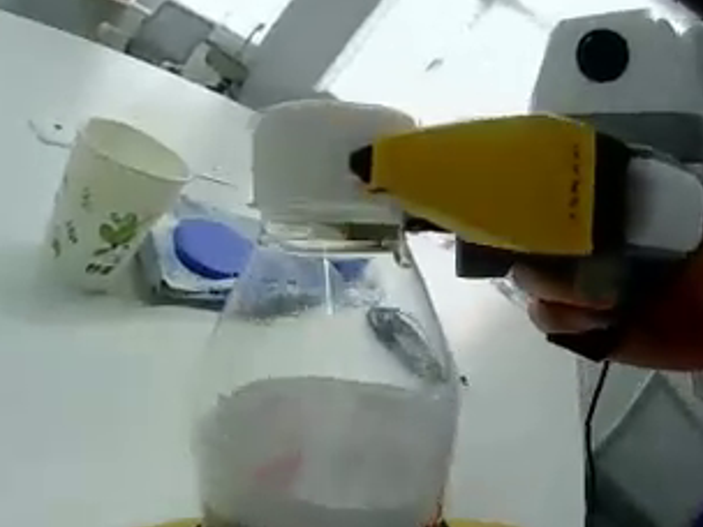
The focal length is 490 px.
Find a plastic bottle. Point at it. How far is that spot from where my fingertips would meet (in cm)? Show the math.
Where the fingertips would meet: at (313, 498), depth ≈ 12.4 cm
Plastic bottle: at (324, 428), depth ≈ 8.0 cm
Forward = object depth - fingertip depth = 8.0 - 12.4 = -4.4 cm
Right of the fingertips ≈ 0.3 cm
Down from the fingertips ≈ -3.1 cm
Straight-line distance = sqrt(forward^2 + right^2 + down^2) = sqrt((-4.4)^2 + 0.3^2 + (-3.1)^2) = 5.4 cm
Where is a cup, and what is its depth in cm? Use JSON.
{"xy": [126, 176], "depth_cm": 21.3}
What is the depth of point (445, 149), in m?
0.07
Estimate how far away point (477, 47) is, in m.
2.43
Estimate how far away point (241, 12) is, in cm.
319.4
